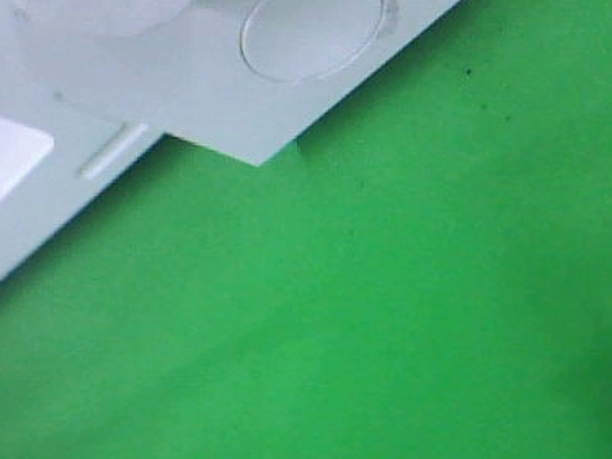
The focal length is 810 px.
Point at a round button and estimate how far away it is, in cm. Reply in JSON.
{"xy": [310, 22], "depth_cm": 18.0}
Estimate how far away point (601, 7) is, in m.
0.197
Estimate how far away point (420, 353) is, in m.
0.213
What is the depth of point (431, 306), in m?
0.213
